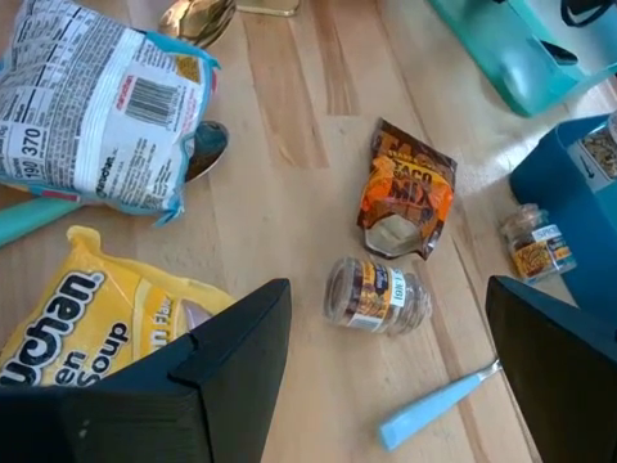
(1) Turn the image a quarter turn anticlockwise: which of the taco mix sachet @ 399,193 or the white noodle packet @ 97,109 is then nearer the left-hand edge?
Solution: the white noodle packet
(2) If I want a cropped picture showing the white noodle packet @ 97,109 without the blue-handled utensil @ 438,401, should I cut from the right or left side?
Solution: right
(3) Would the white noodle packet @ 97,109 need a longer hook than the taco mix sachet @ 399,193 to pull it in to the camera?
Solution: no
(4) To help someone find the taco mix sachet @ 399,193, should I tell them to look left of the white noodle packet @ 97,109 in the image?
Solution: no
